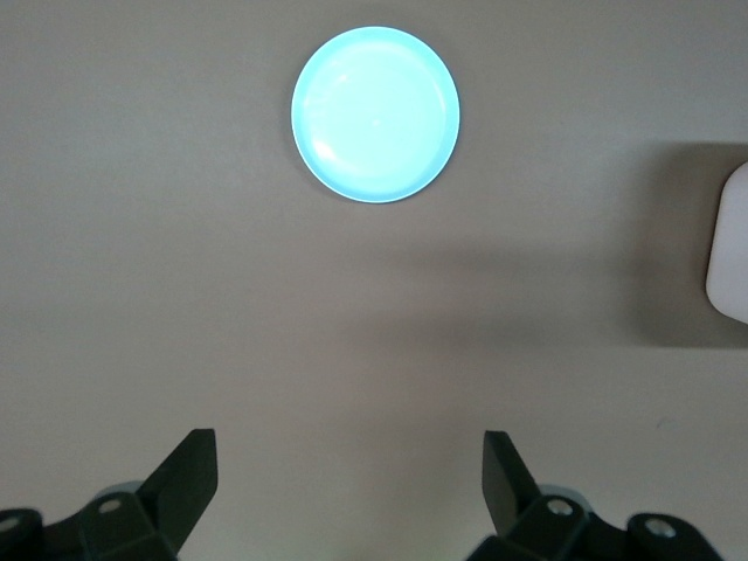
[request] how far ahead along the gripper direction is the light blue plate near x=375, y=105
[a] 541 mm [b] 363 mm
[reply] [b]
